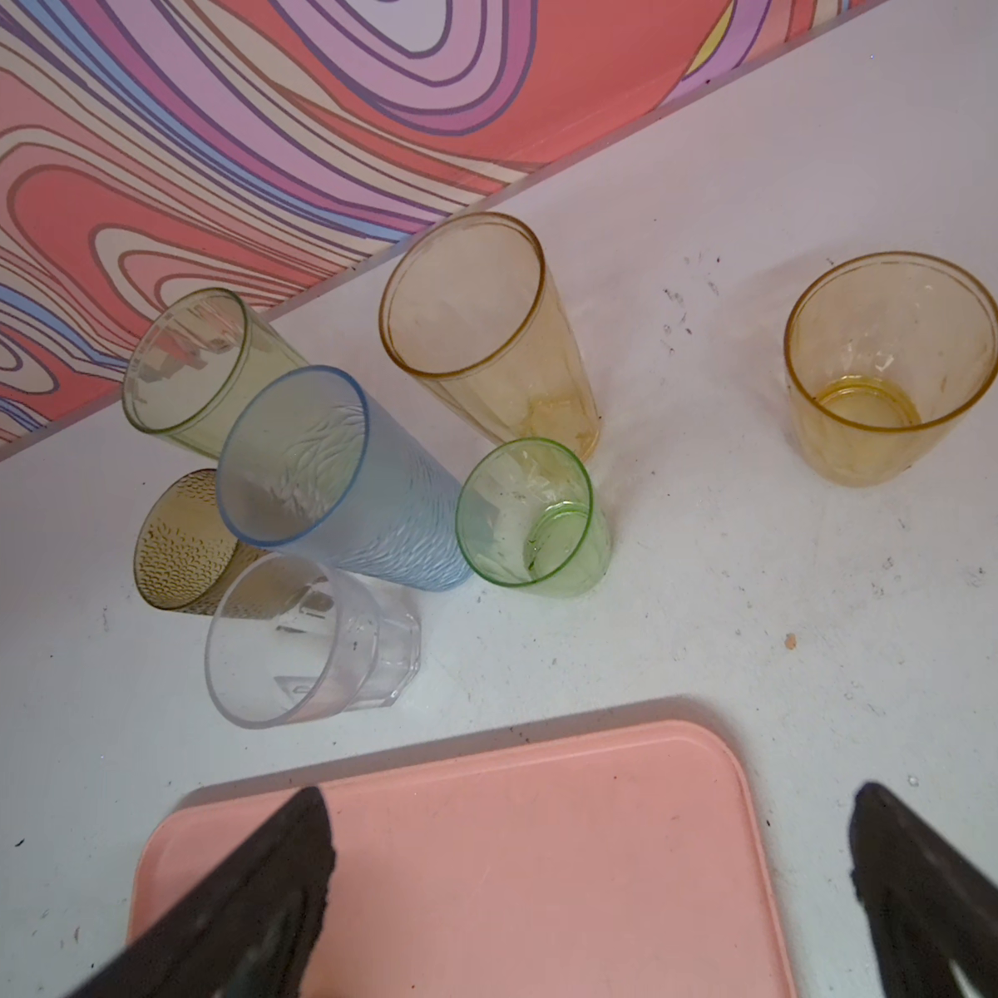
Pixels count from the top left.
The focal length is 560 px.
### If a marble started at the amber tumbler at (876, 372) and rolled straight toward the left edge of the photo, would it cross the photo's centre line?
A. no B. yes
B.

### In photo terms, if a rope tied to the amber tumbler at (876, 372) is pulled rightwards, does the amber tumbler at (876, 372) move away from the centre or toward the centre?
A. toward the centre B. away from the centre
B.

